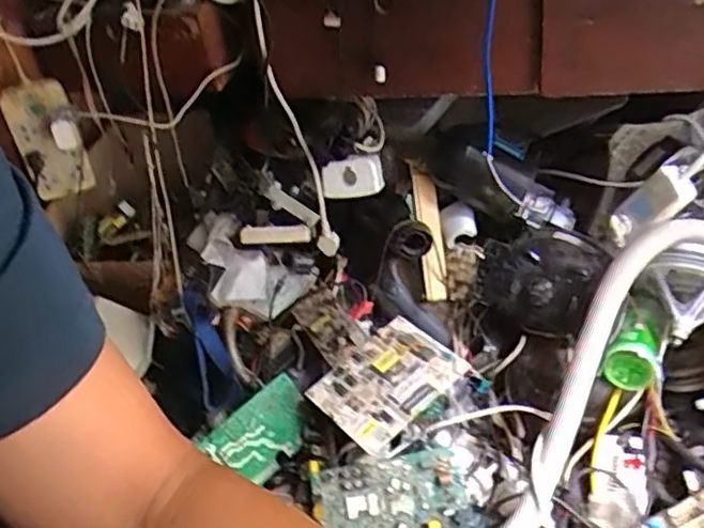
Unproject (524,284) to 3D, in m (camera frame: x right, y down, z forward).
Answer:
(0.256, 0.031, 0.994)

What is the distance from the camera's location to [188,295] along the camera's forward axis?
3.260ft

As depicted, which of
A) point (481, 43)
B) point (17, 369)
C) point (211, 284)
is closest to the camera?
point (17, 369)

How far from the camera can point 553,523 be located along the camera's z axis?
0.925 meters

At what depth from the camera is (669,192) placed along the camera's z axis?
34.69 inches

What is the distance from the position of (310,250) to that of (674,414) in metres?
0.615

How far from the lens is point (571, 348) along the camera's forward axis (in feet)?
3.182

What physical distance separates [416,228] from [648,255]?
0.323 m

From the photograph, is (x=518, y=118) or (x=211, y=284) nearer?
(x=211, y=284)

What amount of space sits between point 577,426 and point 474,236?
327 mm

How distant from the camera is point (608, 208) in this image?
3.328 ft

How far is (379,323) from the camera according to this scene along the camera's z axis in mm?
1165

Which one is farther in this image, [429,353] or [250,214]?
[250,214]

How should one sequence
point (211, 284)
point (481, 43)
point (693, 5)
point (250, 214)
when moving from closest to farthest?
point (693, 5) < point (481, 43) < point (211, 284) < point (250, 214)

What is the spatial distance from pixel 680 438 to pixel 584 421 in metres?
0.136

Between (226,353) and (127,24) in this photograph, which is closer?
(127,24)

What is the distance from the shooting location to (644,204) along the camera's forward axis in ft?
3.020

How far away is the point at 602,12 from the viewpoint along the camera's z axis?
81.7 cm

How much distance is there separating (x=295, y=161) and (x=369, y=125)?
149 millimetres

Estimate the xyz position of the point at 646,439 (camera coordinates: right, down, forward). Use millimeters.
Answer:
(432, 258, 982)

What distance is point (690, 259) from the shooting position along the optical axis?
0.879m

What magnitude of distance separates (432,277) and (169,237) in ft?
1.343

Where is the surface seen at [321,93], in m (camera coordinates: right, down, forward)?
(-0.043, -0.240, 0.942)
